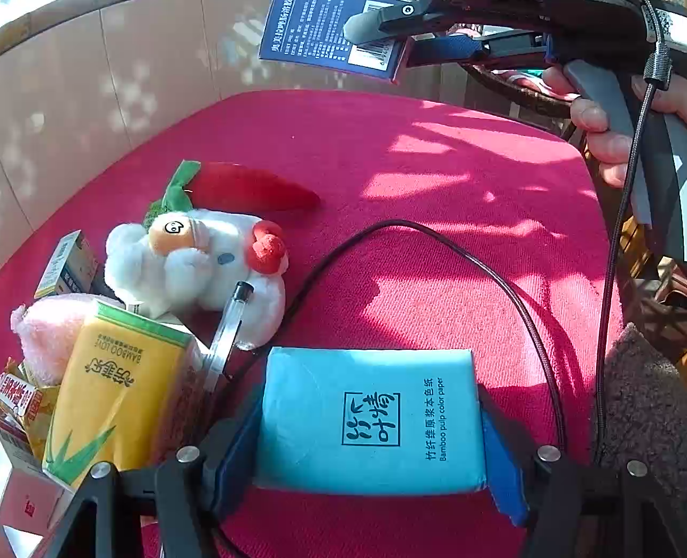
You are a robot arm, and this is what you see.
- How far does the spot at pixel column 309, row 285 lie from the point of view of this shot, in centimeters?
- 19.6 centimeters
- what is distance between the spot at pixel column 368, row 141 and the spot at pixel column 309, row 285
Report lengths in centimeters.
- 21.1 centimeters
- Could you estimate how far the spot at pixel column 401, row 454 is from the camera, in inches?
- 3.4 inches
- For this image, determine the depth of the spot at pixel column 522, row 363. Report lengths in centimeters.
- 14.9 centimeters
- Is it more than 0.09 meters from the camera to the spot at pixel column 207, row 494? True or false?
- false
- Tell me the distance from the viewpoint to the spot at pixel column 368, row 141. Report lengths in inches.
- 13.2 inches
